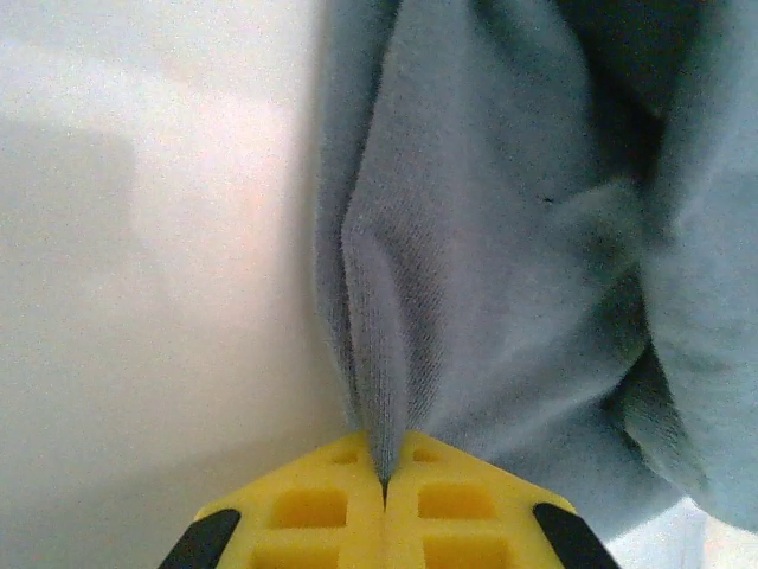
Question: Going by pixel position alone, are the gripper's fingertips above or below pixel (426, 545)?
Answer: Above.

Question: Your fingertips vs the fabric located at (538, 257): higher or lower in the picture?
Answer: Lower.

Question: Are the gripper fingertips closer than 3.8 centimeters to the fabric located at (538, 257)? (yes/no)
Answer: No.

